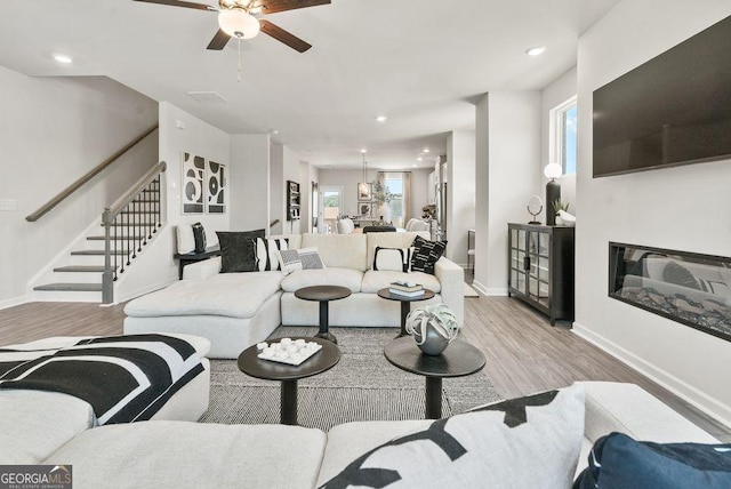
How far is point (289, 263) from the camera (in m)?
3.949
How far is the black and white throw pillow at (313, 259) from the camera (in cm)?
407.4
